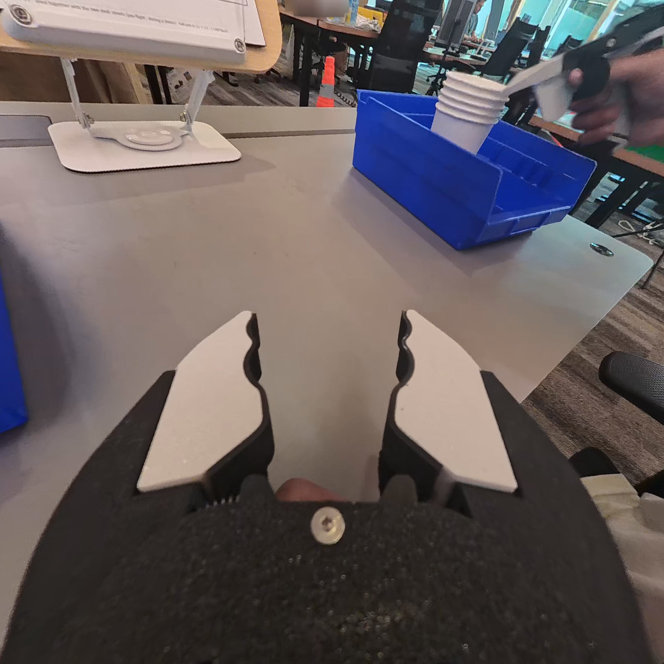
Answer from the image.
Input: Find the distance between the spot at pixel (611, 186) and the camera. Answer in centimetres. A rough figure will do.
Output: About 297 centimetres.
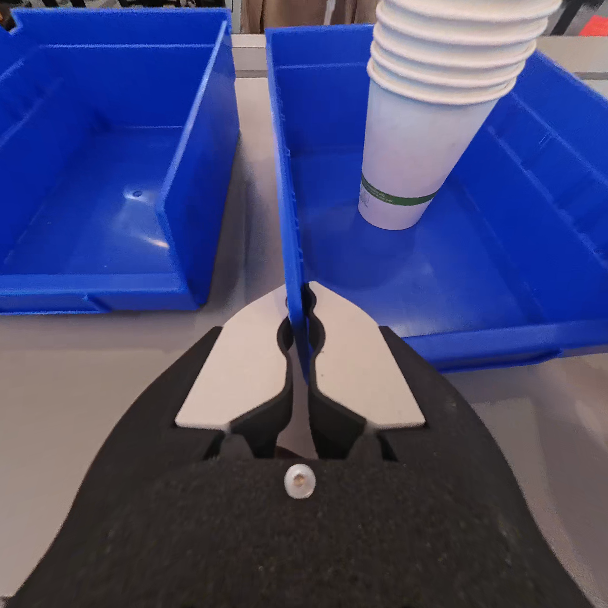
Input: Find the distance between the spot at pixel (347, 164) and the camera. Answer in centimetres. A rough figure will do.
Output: About 29 centimetres.
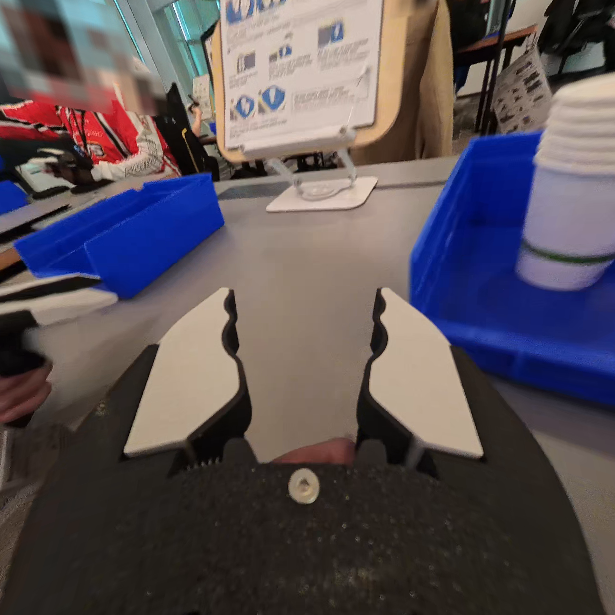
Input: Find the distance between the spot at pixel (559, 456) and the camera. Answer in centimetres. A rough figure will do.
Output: About 15 centimetres.
